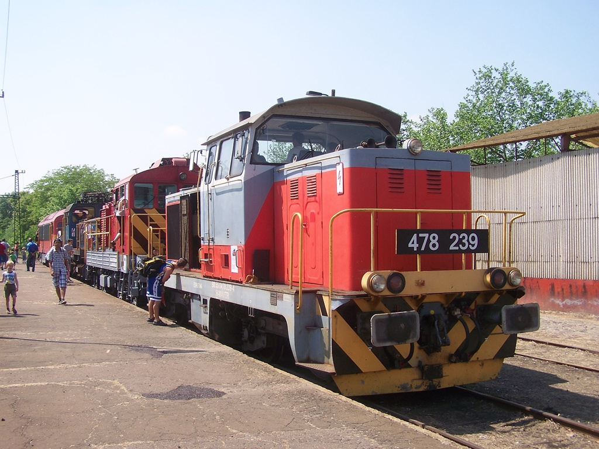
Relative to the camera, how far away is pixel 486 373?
244 inches

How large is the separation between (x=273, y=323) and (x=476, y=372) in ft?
8.14

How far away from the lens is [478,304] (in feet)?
19.8

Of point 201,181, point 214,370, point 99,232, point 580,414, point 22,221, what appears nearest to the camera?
point 580,414

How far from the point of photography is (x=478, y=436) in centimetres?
494

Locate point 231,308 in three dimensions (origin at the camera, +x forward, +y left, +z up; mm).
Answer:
(8141, 997, -1228)

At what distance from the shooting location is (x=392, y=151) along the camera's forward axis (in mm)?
6012

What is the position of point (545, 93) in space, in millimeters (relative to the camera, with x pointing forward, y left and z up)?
(33219, -14682, 7803)

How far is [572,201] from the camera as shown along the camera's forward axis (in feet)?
42.3

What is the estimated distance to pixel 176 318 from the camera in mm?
11484

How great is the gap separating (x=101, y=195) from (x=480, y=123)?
21250mm

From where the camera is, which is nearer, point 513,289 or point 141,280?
point 513,289

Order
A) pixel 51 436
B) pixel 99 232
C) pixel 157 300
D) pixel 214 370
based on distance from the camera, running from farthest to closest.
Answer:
pixel 99 232 > pixel 157 300 > pixel 214 370 > pixel 51 436

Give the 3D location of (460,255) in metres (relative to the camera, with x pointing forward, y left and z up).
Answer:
(6.48, -1.87, -0.36)

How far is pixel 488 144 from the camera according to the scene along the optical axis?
15086mm

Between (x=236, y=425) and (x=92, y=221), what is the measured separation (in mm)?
15901

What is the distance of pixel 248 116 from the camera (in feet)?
26.0

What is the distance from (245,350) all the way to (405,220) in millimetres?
3649

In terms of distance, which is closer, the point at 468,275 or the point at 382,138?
the point at 468,275

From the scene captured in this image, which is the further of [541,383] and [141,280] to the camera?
[141,280]

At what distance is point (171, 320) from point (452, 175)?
736 centimetres

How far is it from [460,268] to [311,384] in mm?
2195

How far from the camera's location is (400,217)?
19.9 ft
